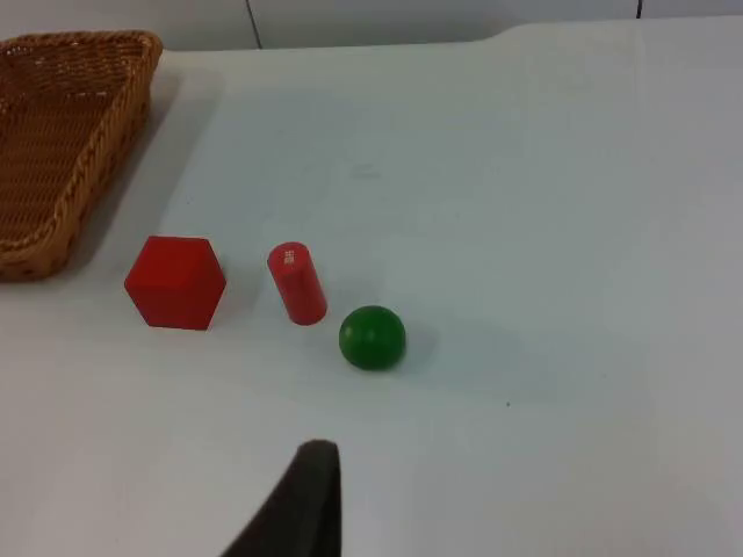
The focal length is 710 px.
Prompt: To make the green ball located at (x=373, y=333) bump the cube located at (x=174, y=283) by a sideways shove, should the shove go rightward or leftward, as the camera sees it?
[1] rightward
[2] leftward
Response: [2] leftward

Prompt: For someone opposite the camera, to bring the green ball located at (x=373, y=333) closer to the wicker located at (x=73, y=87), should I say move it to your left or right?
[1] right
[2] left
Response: [1] right

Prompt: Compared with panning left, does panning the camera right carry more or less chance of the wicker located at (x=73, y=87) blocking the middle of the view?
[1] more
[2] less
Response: [2] less

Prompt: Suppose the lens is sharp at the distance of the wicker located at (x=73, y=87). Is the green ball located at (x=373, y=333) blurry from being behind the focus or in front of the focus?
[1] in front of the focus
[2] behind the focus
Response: [1] in front of the focus

